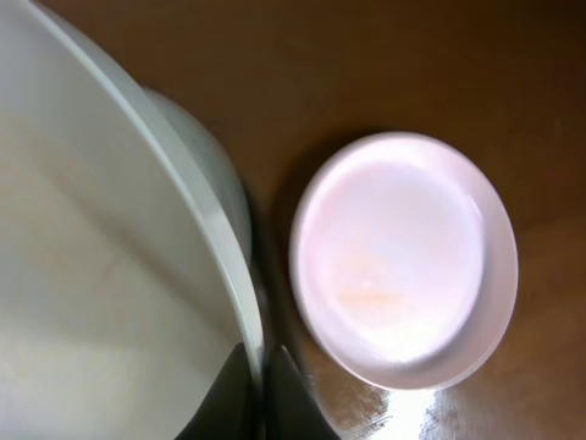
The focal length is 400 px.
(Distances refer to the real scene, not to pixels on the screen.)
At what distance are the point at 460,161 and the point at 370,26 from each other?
134 millimetres

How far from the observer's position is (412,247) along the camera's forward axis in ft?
1.04

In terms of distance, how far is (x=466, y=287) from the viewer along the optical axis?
13.00 inches

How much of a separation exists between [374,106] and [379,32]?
0.220 feet

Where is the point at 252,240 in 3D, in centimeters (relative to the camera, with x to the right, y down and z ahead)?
(-2.9, 1.4, 27.8)

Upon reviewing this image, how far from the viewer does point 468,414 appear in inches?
12.52

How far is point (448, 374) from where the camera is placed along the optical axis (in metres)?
0.30

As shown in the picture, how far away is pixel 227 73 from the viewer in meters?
0.29

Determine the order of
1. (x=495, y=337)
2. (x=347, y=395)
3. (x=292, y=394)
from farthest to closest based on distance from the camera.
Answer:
(x=495, y=337) > (x=347, y=395) > (x=292, y=394)

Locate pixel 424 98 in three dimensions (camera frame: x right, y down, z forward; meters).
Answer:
(0.109, -0.102, 0.342)

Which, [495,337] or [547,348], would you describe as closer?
[495,337]

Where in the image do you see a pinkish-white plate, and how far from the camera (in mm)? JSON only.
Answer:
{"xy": [403, 257], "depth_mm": 315}

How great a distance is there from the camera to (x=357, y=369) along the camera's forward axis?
276mm

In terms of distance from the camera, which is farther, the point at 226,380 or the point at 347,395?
the point at 347,395

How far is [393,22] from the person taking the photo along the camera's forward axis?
34.3 centimetres

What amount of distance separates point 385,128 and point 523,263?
0.17 m

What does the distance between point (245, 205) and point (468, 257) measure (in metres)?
0.19

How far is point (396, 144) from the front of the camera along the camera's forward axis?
11.99 inches
